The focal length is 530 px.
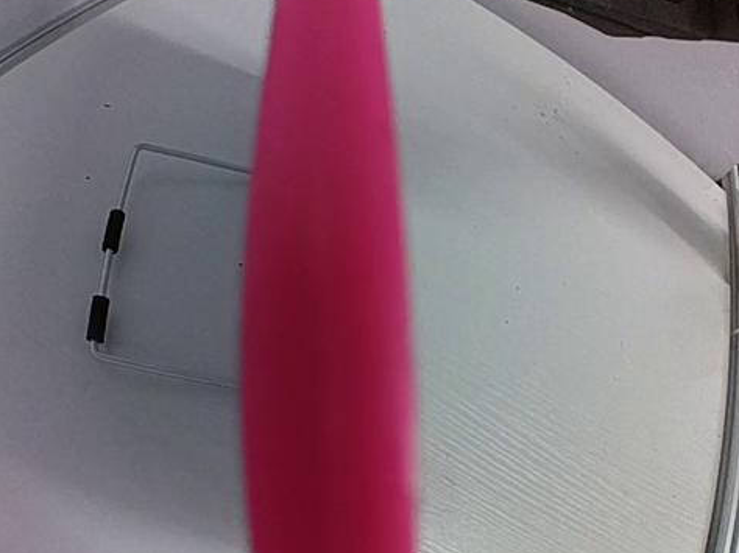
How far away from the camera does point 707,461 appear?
1.276 feet

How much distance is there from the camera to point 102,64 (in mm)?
381

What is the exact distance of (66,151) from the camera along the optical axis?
0.332 metres

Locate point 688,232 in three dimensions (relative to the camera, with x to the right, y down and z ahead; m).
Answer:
(0.372, -0.049, 0.542)

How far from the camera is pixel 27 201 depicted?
11.97 inches

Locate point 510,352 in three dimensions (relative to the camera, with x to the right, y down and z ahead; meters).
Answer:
(0.102, 0.055, 0.374)

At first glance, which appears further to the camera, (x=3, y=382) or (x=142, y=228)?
(x=142, y=228)

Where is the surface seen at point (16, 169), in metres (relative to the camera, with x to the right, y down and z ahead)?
(-0.248, -0.075, 0.311)

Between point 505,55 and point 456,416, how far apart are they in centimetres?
44.7

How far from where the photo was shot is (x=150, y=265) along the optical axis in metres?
0.315

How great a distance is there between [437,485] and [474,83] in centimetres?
40.3

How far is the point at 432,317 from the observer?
0.367 m

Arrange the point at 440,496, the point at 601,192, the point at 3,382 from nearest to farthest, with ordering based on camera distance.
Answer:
the point at 3,382, the point at 440,496, the point at 601,192

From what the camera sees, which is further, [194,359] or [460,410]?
[460,410]

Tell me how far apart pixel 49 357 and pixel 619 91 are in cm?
70.9

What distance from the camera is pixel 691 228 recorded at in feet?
1.802

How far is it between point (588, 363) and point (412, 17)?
41.7cm

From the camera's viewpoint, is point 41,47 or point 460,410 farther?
point 41,47

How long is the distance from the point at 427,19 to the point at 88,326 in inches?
19.55

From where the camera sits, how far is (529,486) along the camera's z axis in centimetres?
32.6

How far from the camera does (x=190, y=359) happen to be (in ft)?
0.972

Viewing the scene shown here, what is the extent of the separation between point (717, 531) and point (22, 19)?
750mm

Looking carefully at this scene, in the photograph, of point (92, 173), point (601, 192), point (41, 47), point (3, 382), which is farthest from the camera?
point (601, 192)
